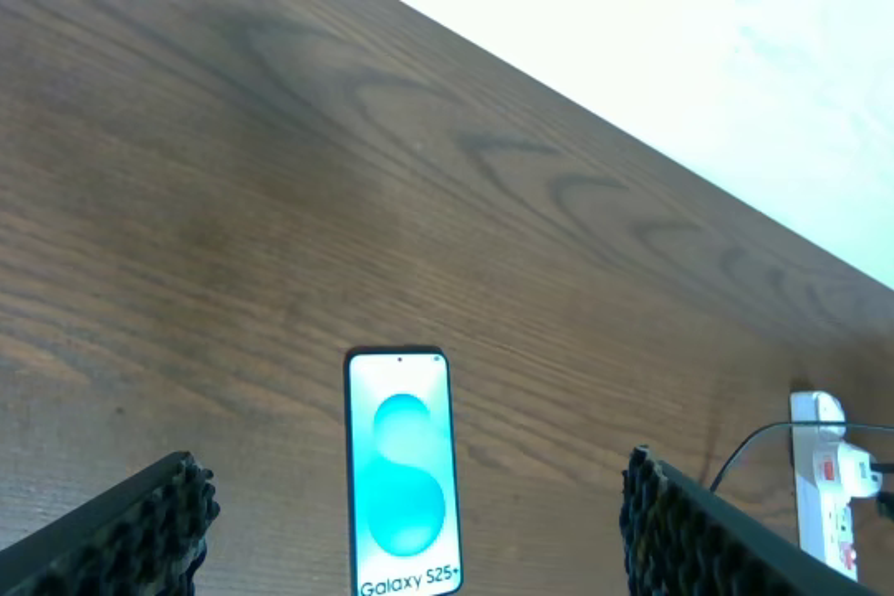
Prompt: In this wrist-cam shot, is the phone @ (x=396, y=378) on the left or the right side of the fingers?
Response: left

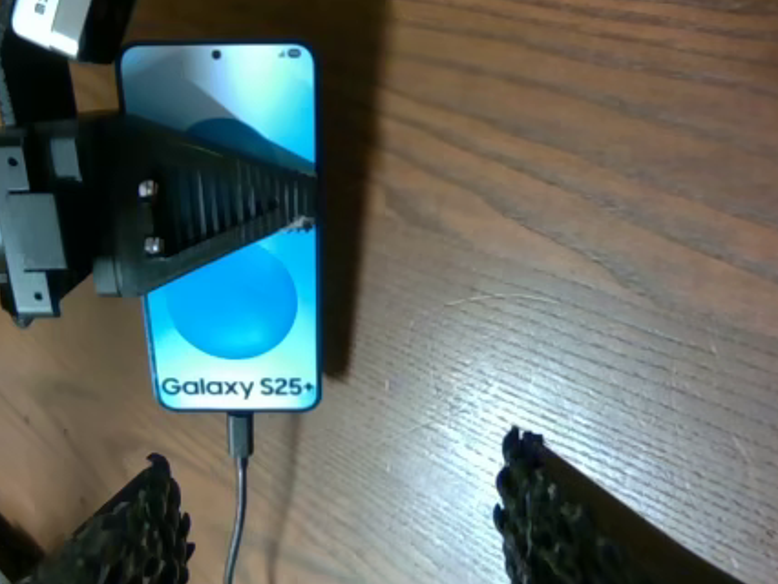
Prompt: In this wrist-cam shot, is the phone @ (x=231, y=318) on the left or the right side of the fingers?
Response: left

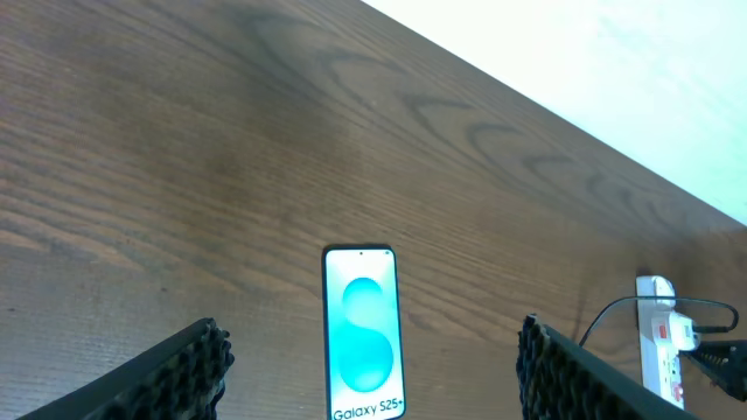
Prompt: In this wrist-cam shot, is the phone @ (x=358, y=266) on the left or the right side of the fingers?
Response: left

